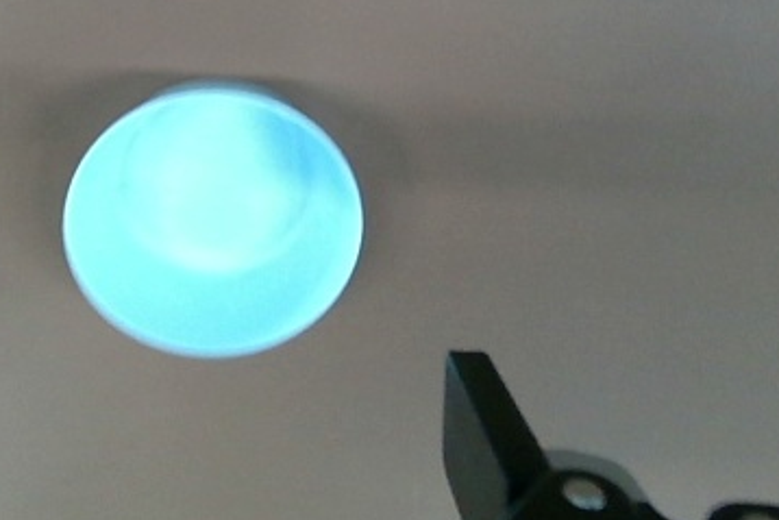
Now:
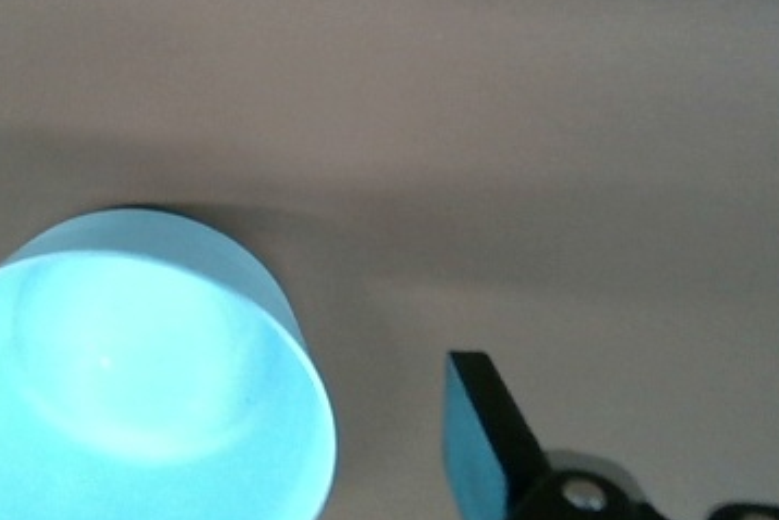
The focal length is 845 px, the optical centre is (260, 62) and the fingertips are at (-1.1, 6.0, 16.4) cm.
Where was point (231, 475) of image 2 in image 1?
[276, 276]
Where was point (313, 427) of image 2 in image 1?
[341, 224]
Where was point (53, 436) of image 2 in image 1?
[147, 255]
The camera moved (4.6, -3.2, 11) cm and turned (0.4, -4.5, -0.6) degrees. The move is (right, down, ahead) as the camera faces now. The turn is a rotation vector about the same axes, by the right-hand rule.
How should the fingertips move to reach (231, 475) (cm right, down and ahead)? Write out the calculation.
Same point in image 1: (276, 276)
Lens distortion: small
With the camera's turn undone = (276, 276) rotated by (-0.4, 4.5, 0.6) degrees = (340, 284)
Disparity in y = 284 - 475 = -191 px
Pixels from centre = 284 - 62 = 222 px
Depth = (focal length * move down - pixels from centre * move ahead) / disparity = (845 * (-3.2) - 222 * 11) / (-191) = (-2704 - 2442) / (-191) = -5146 / (-191) = 26.9 cm
Right of the camera ≈ -0.9 cm
Down from the camera ≈ 13.3 cm
Offset = (right, down, depth) - fingertips = (-0.9, 13.3, 26.9) - (-1.1, 6.0, 16.4) = (0.2, 7.3, 10.5) cm
Between the fingers? no
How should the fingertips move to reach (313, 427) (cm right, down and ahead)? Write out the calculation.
Same point in image 1: (341, 224)
Lens distortion: small
With the camera's turn undone = (341, 224) rotated by (-0.4, 4.5, 0.6) degrees = (407, 233)
Disparity in y = 233 - 427 = -194 px
Pixels from centre = 233 - 62 = 171 px
Depth = (focal length * move down - pixels from centre * move ahead) / disparity = (845 * (-3.2) - 171 * 11) / (-194) = (-2704 - 1881) / (-194) = -4585 / (-194) = 23.6 cm
Right of the camera = (x - centre x) * depth / focal length = (313 - 260) * 23.6 / 845 = 1.5 cm
Down from the camera = (y - centre y) * depth / focal length = (427 - 62) * 23.6 / 845 = 10.2 cm
Offset = (right, down, depth) - fingertips = (1.5, 10.2, 23.6) - (-1.1, 6.0, 16.4) = (2.6, 4.2, 7.2) cm
Between the fingers? no
